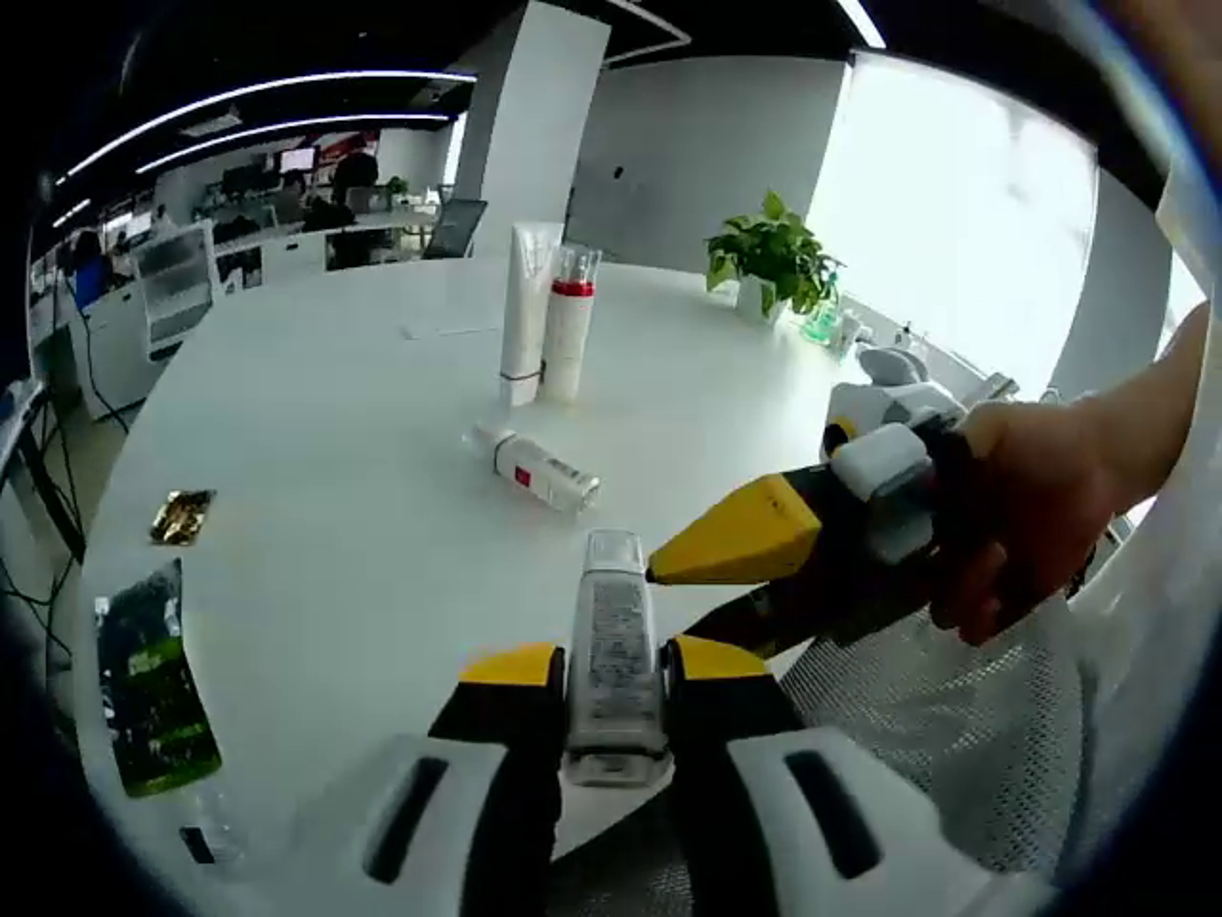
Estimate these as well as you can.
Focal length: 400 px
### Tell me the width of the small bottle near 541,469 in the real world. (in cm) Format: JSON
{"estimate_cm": 3.5}

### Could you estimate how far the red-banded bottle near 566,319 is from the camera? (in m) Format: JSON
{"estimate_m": 0.375}

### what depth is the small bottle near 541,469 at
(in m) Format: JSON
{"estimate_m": 0.291}

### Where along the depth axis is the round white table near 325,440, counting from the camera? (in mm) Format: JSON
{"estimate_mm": 297}

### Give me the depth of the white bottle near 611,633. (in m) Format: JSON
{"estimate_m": 0.101}

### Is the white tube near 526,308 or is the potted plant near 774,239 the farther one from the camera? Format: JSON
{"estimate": "potted plant"}

